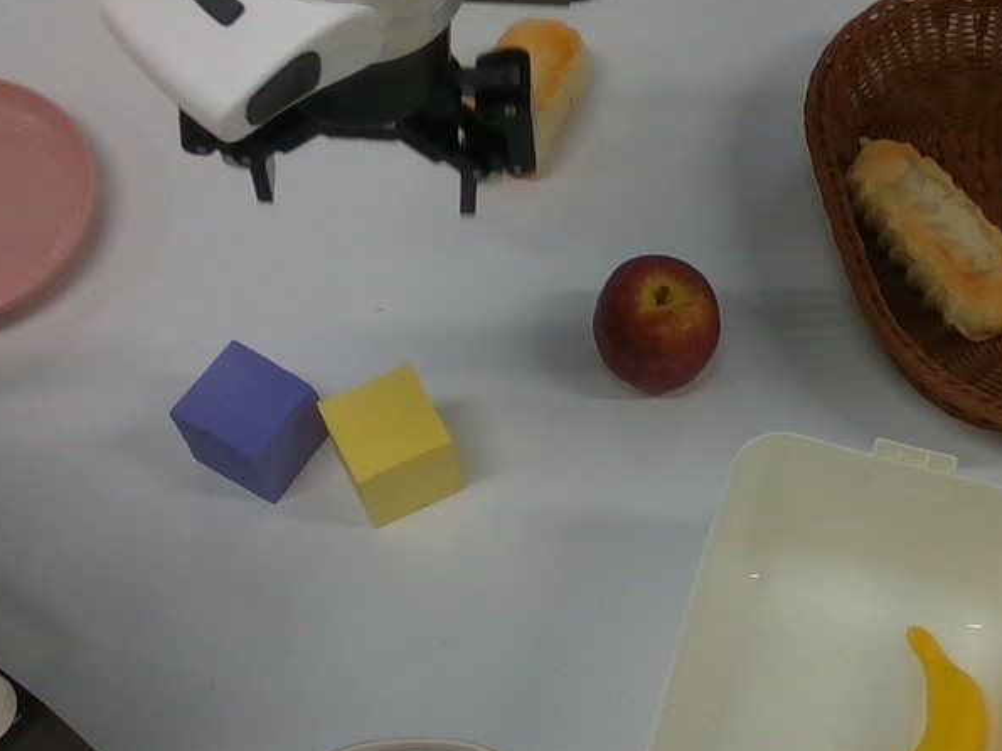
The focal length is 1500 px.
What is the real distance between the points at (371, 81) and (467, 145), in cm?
9.9
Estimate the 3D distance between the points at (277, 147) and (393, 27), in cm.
14.0
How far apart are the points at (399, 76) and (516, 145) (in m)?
0.094
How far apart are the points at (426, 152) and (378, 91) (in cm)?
8.0
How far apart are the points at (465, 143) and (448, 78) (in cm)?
5.0
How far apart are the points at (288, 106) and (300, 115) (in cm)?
0.6
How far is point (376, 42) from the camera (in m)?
0.521
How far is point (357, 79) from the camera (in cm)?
55.9
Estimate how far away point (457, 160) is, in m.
0.664
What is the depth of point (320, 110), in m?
0.580
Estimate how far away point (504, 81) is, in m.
0.621
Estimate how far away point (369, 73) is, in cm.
55.5
